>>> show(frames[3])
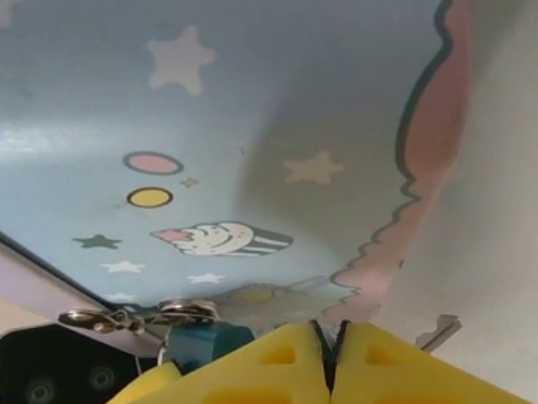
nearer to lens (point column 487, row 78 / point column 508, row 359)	point column 487, row 78
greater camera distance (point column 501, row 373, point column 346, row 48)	point column 501, row 373
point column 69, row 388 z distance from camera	201 millimetres
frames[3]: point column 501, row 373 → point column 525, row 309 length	40 millimetres
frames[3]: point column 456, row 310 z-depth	230 millimetres
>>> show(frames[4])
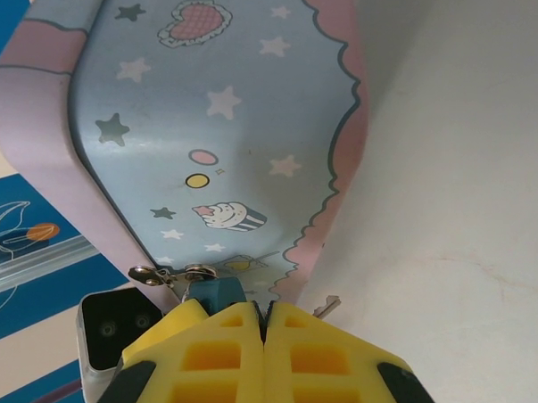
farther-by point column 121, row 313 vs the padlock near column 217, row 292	70 millimetres
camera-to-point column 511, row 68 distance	121 millimetres
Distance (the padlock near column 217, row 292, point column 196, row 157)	60 millimetres
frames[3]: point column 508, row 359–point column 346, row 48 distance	182 millimetres
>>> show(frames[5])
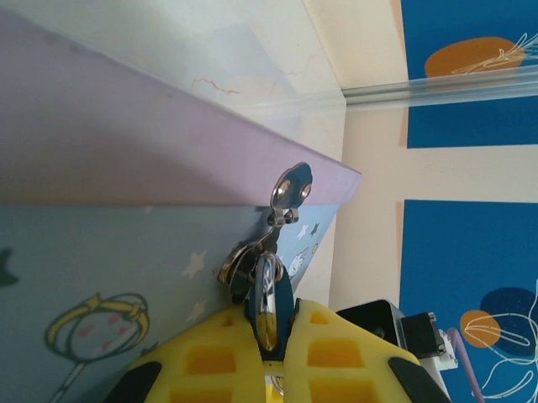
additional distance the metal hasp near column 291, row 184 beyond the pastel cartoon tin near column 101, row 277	35 millimetres
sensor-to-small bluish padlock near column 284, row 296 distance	82 millimetres
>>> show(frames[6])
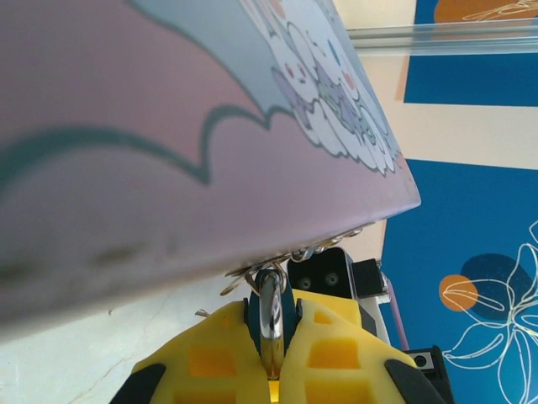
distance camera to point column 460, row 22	594 millimetres
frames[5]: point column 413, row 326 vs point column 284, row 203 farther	point column 413, row 326
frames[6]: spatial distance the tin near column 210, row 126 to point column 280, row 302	43 millimetres
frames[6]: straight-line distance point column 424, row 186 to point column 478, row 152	109 millimetres
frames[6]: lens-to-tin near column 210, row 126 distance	67 millimetres
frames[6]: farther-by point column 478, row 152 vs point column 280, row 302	508 millimetres
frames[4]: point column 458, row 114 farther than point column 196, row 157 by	71 millimetres
